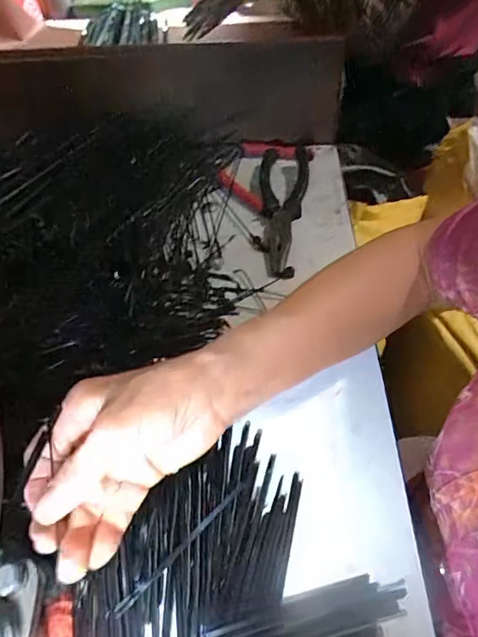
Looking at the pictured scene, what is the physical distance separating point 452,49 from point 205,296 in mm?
677

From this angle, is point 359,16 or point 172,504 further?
point 359,16

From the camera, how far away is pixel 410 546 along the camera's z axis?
27.7 centimetres

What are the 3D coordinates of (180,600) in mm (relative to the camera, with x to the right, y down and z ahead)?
(-33, 165, 274)

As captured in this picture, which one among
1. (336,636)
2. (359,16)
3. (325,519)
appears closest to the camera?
(336,636)

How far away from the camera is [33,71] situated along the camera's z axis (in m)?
0.50

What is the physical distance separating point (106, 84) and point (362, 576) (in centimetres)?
53.1

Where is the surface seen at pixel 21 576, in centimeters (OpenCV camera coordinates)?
(-11.4, 13.7, 25.8)

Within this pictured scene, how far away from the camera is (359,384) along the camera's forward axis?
1.131 ft

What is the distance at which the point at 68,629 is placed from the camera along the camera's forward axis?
274mm

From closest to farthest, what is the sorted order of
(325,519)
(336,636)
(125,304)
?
(336,636), (325,519), (125,304)

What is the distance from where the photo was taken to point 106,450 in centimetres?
24.3

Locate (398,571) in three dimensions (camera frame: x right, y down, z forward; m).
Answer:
(0.096, 0.152, 0.270)

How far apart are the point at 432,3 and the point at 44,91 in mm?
576

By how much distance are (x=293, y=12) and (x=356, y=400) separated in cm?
72.2

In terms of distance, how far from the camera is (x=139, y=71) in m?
0.51

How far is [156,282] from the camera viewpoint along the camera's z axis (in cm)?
42.8

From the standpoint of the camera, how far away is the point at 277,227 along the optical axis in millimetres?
454

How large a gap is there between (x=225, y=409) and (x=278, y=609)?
0.392 ft

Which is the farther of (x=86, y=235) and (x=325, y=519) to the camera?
(x=86, y=235)

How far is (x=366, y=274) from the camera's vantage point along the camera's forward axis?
32.3 centimetres

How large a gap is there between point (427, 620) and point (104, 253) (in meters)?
0.36
